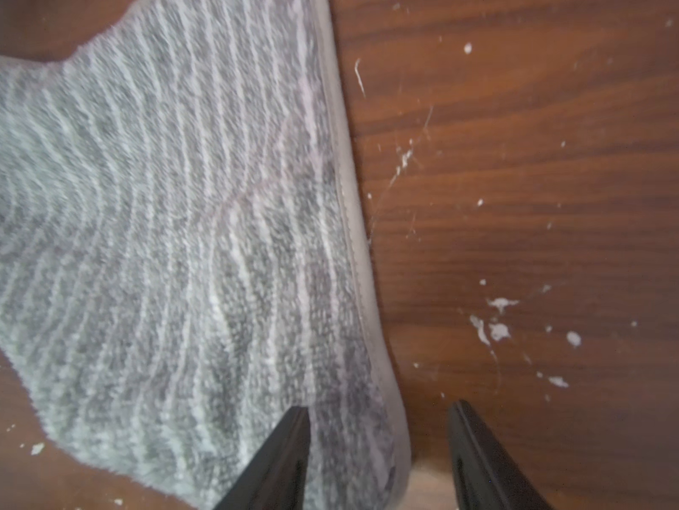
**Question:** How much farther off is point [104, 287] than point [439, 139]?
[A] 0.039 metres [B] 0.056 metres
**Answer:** [A]

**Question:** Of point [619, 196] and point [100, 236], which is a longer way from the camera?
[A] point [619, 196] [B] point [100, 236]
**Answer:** [B]

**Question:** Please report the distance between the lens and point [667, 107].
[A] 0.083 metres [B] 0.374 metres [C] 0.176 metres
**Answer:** [A]

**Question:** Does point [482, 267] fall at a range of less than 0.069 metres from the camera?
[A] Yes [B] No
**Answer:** [B]

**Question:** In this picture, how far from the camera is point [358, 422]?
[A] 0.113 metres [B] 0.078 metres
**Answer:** [A]

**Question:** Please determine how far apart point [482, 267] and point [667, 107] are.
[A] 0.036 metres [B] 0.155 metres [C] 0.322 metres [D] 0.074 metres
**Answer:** [D]

